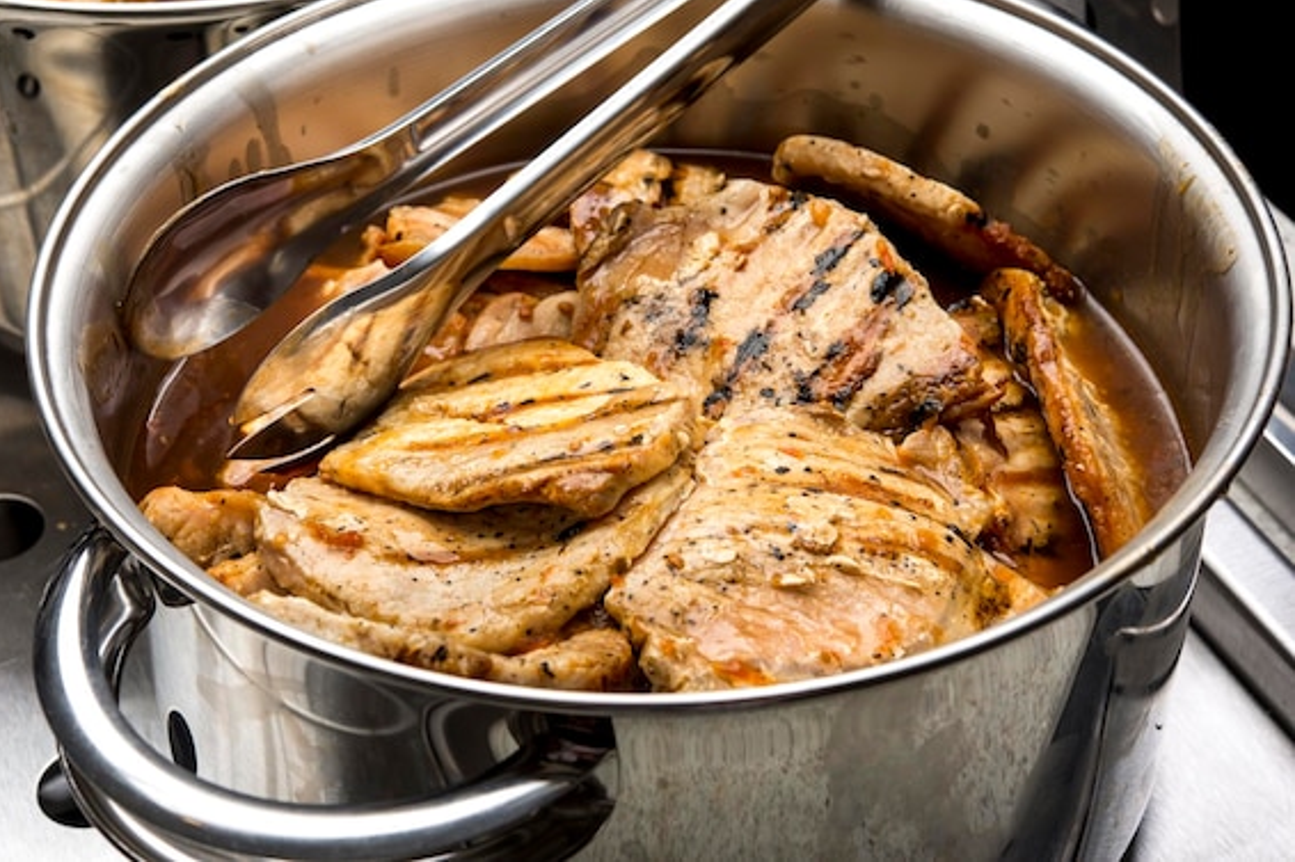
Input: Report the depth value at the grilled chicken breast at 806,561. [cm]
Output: The grilled chicken breast at 806,561 sits about 59.9 cm away.
